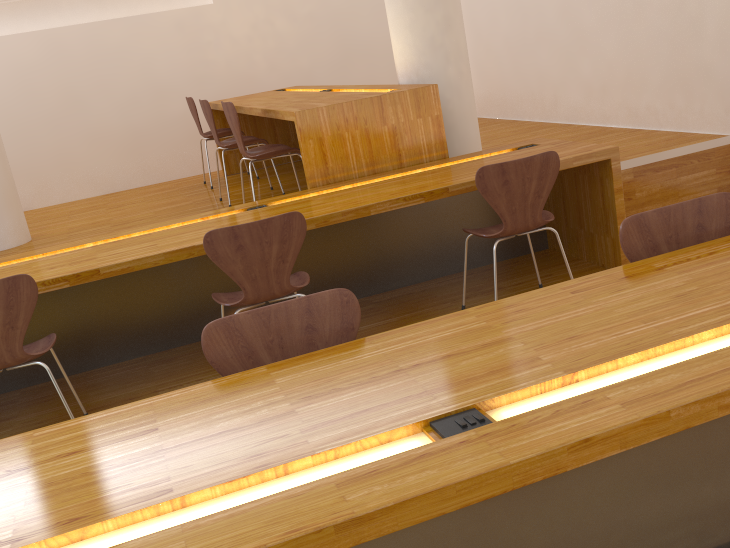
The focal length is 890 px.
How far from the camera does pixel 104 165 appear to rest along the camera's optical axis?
7635mm

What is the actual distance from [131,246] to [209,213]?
1.84 ft

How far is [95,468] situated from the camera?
5.36ft

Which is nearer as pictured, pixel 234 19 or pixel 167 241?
pixel 167 241

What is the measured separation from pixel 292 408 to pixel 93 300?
2.69 meters

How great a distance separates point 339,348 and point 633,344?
0.66 metres

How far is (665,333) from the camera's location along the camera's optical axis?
1745mm

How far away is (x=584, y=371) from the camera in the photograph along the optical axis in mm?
1651

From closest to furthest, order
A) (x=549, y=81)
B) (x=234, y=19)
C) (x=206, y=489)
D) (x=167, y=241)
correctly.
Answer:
(x=206, y=489), (x=167, y=241), (x=549, y=81), (x=234, y=19)

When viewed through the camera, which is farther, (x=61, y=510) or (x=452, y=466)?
(x=61, y=510)

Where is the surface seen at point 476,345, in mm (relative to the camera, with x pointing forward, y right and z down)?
(1878, 238, 152)

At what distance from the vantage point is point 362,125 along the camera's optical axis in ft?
14.6

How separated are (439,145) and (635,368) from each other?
10.0 feet

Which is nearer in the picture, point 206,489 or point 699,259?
point 206,489

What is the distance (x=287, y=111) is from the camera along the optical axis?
14.7 feet

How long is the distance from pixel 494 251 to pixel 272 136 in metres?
4.15

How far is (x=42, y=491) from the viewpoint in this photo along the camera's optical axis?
1582 millimetres

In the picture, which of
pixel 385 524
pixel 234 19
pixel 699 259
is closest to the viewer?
pixel 385 524

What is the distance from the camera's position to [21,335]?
3163 millimetres

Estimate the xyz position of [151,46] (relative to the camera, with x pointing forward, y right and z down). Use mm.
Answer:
(7565, -1779, -1900)

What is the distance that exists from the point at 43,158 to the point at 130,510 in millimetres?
6582

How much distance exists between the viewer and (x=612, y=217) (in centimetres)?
413

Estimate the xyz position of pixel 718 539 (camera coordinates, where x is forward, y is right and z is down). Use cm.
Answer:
(154, 63, 47)
